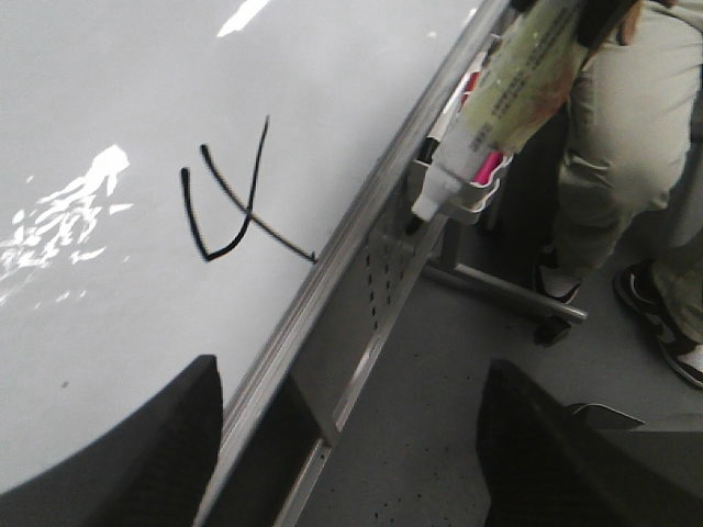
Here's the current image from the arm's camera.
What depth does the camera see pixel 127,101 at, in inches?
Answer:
about 9.6 in
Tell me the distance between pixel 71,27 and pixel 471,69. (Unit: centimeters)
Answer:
about 27.3 cm
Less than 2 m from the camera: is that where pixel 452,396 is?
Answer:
yep
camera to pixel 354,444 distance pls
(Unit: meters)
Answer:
about 1.043 m
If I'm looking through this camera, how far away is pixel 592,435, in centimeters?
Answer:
about 8.4 cm
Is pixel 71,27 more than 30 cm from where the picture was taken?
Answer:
nope
